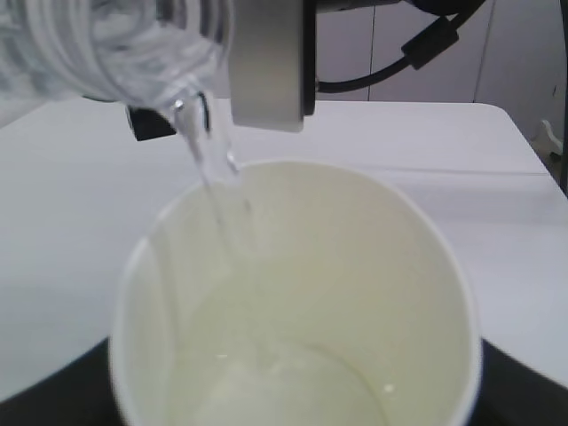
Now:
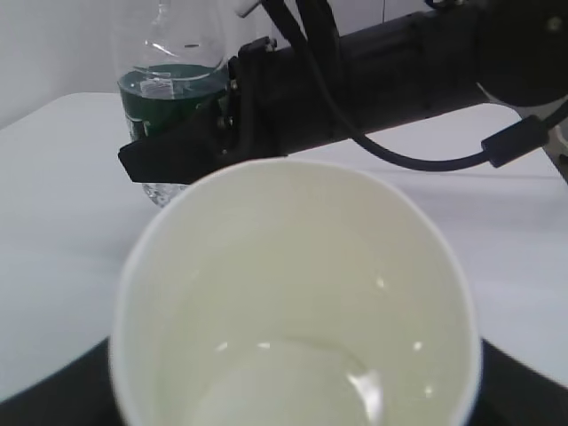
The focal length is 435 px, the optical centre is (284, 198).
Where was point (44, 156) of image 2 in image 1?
[34, 161]
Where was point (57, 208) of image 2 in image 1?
[47, 212]
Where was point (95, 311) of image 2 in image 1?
[86, 315]
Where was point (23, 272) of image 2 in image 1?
[13, 277]
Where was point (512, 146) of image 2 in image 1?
moved
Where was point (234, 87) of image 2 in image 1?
moved
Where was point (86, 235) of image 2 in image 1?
[76, 239]
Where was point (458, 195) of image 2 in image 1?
[448, 194]
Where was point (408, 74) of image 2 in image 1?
moved
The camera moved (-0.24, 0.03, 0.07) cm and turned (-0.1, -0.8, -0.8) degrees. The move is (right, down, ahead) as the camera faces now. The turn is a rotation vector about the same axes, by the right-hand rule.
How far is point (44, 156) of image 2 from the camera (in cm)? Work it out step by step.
In image 1: (34, 161)
Lens distortion: small
Without the rotation = (34, 161) rotated by (0.1, 0.8, 0.8) degrees = (43, 157)
Disparity in x = 43 - 44 = -1 px, too small to triangulate
Depth ≈ 42.9 cm
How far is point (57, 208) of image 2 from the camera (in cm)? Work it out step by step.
In image 1: (47, 212)
Lens distortion: small
Without the rotation = (47, 212) rotated by (0.1, 0.8, 0.8) degrees = (55, 208)
Disparity in x = 55 - 57 = -2 px, too small to triangulate
Depth ≈ 34.7 cm
